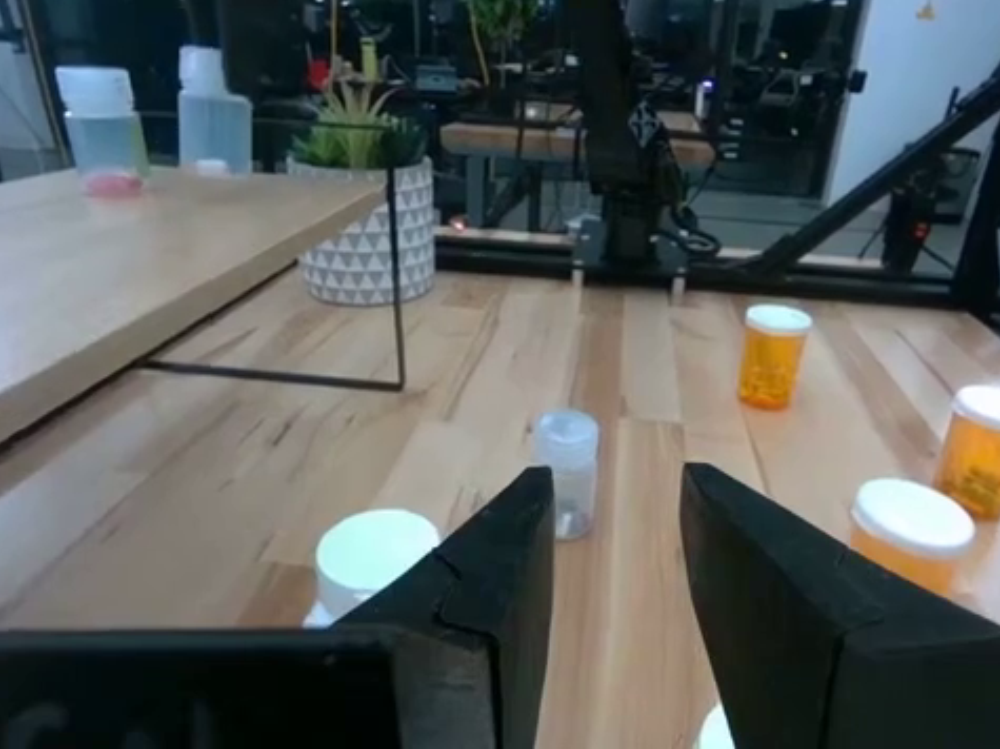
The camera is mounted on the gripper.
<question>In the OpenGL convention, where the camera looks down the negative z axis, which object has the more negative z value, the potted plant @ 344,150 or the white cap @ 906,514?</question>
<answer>The potted plant</answer>
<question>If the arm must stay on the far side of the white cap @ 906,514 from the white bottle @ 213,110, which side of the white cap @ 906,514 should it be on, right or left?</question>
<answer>Right</answer>
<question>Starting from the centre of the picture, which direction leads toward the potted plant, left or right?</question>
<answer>Left</answer>
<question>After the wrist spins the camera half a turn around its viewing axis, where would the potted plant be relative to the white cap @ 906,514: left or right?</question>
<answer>Right</answer>
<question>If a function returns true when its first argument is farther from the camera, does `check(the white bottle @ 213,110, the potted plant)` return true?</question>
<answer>No</answer>
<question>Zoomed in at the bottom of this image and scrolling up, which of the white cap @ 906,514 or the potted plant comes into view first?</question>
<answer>The white cap</answer>
